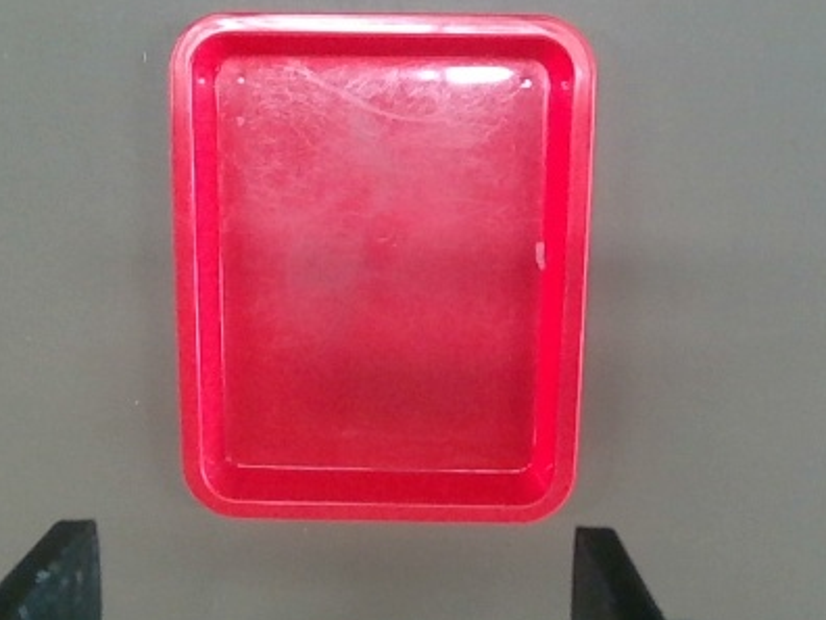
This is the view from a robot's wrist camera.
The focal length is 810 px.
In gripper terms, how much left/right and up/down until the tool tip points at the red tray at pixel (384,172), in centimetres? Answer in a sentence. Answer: Centering the claw on the red tray at pixel (384,172) means moving it 0.6 centimeters right and 6.7 centimeters up.
